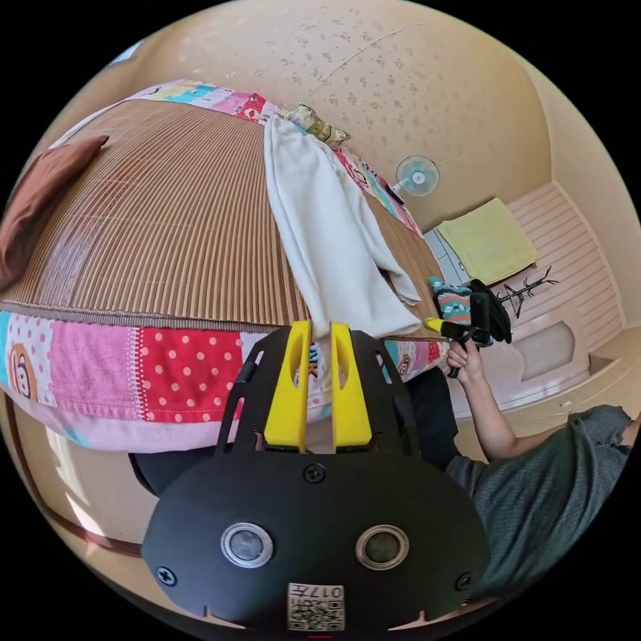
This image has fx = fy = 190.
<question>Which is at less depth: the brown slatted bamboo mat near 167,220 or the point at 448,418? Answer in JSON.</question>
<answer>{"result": "brown slatted bamboo mat near 167,220"}</answer>
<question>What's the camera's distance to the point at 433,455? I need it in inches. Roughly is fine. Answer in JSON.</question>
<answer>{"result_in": 16}</answer>
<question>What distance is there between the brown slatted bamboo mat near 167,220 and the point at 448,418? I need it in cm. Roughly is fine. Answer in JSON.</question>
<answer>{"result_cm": 91}</answer>
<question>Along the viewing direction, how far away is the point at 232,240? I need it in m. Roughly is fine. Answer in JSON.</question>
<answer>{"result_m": 0.26}</answer>
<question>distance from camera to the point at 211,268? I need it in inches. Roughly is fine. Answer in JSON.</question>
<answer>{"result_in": 9}</answer>
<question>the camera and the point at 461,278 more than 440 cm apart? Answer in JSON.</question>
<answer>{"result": false}</answer>
